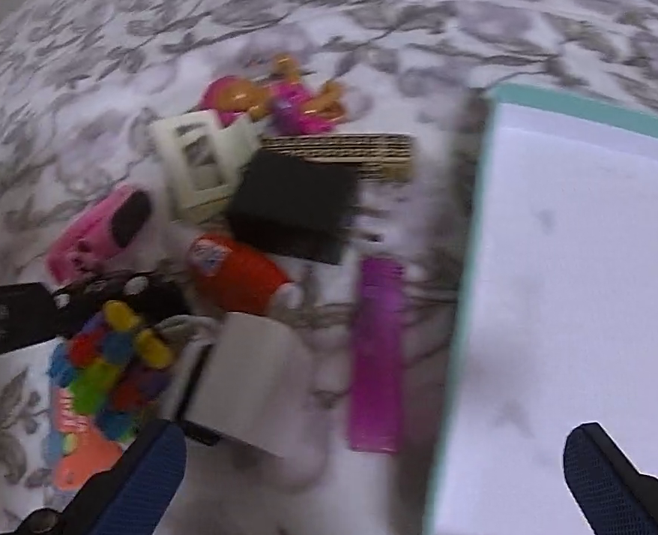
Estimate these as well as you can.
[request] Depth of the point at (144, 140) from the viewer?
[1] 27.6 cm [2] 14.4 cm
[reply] 1
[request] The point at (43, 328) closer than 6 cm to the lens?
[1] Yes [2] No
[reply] 2
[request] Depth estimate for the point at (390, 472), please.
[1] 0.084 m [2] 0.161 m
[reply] 2
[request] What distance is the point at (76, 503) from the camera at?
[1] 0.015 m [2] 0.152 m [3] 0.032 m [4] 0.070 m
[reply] 4
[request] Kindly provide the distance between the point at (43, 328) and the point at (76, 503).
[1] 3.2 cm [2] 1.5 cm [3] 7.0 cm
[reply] 3
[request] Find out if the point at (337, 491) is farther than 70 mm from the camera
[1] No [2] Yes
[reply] 2
